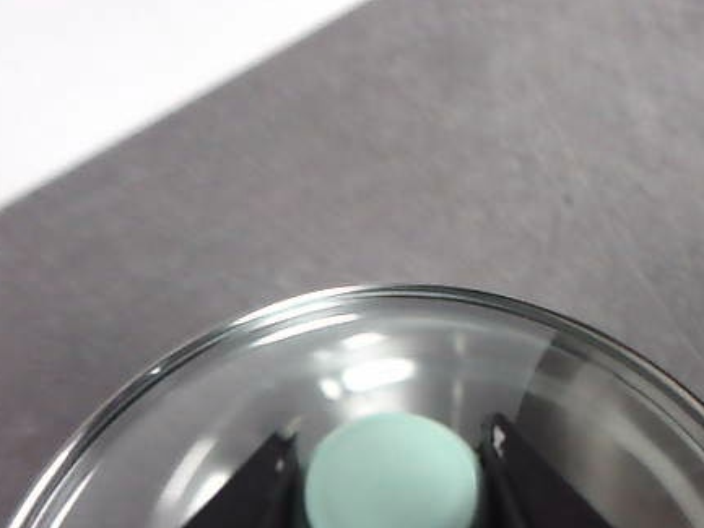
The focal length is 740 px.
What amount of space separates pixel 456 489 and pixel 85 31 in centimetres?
47.1

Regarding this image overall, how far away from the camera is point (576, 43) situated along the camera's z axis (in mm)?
604

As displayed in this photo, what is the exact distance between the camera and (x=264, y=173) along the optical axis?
1.679ft

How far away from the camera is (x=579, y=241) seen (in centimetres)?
44.8

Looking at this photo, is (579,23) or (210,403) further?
(579,23)

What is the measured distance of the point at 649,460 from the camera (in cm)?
16.9

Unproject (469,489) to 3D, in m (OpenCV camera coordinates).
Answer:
(0.017, 0.032, 0.104)

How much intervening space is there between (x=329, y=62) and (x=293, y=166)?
0.133 meters

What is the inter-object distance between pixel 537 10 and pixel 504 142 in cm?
19.1

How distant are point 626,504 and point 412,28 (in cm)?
53.2

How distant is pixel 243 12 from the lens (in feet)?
1.898

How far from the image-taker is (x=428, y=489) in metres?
0.104

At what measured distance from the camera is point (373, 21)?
2.114 ft

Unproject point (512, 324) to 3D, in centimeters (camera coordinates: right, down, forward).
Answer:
(4.1, 1.6, 18.8)

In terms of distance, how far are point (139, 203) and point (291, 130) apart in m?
0.122

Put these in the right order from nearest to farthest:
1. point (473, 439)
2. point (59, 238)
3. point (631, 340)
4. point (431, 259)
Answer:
point (473, 439)
point (631, 340)
point (431, 259)
point (59, 238)

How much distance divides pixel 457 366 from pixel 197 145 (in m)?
0.392

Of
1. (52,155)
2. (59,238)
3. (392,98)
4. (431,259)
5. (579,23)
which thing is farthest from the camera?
(579,23)

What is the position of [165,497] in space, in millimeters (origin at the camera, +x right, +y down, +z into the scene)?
(-43, 55, 175)

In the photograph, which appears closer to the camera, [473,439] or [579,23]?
[473,439]

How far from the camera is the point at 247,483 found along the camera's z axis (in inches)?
3.89

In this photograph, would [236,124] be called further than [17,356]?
Yes

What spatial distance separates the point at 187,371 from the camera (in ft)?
0.598
